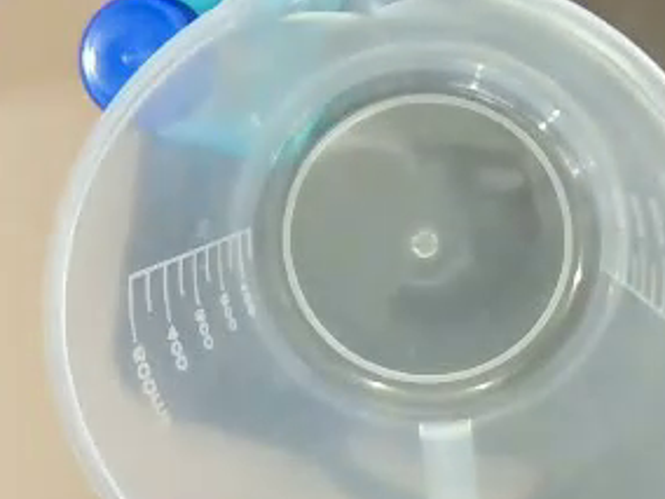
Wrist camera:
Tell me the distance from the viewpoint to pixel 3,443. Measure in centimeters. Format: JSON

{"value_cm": 39.4}

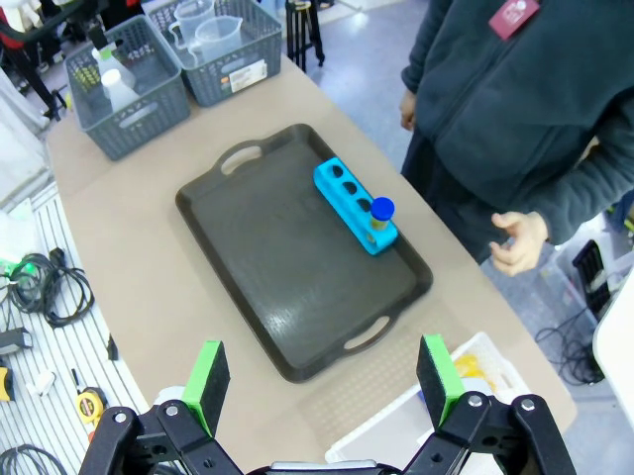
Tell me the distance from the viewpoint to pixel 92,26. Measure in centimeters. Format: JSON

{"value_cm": 49.1}

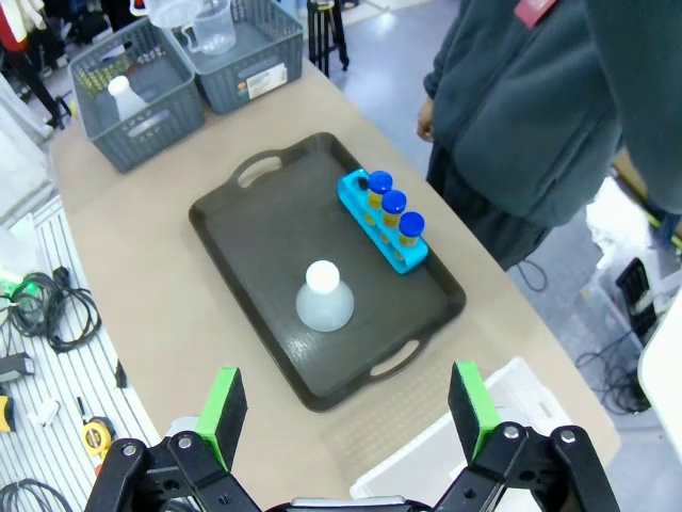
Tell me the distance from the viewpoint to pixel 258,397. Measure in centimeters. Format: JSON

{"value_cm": 52.8}

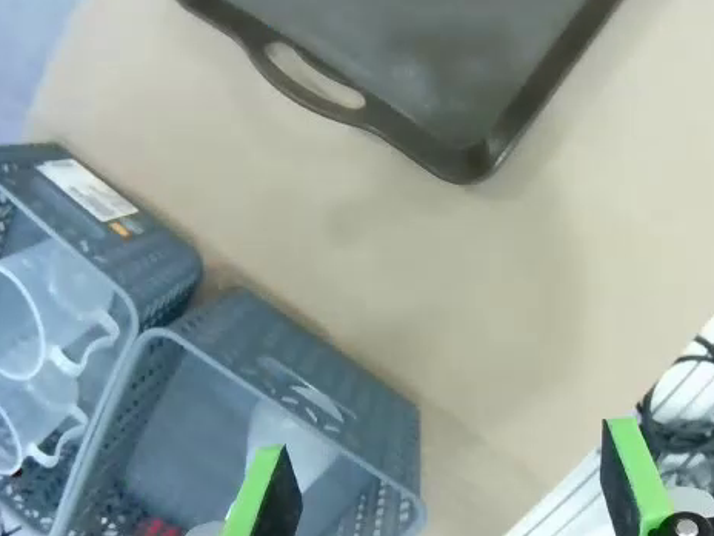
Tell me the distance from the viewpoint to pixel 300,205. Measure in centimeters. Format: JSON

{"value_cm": 43.1}

